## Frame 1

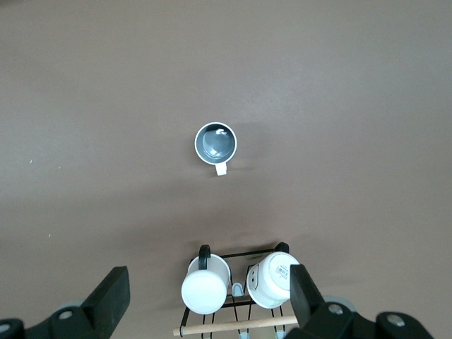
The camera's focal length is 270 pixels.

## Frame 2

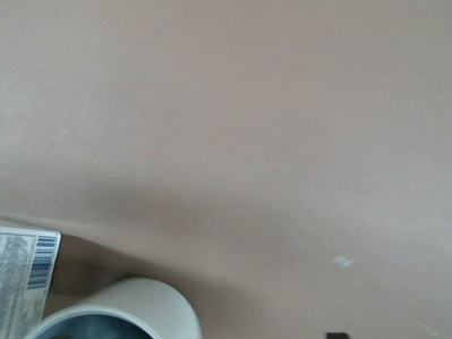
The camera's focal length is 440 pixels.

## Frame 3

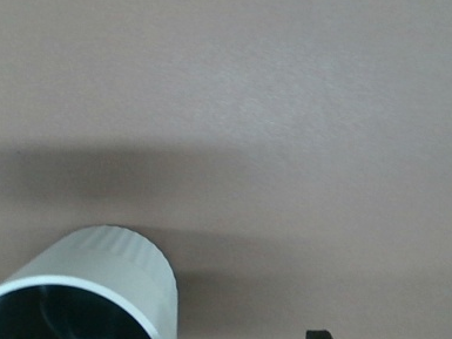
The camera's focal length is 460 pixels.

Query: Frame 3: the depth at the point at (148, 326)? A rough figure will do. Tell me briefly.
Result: 14 centimetres.
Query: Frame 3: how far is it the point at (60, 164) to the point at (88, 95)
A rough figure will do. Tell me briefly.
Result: My estimate is 4 centimetres.
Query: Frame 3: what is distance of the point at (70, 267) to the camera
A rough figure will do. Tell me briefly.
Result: Its depth is about 16 centimetres.
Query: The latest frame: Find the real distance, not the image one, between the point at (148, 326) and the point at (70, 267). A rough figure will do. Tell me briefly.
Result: 4 centimetres
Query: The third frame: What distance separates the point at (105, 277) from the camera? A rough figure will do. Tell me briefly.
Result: The depth is 15 centimetres.
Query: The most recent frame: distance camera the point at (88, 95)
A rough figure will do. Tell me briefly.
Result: Depth: 22 centimetres.
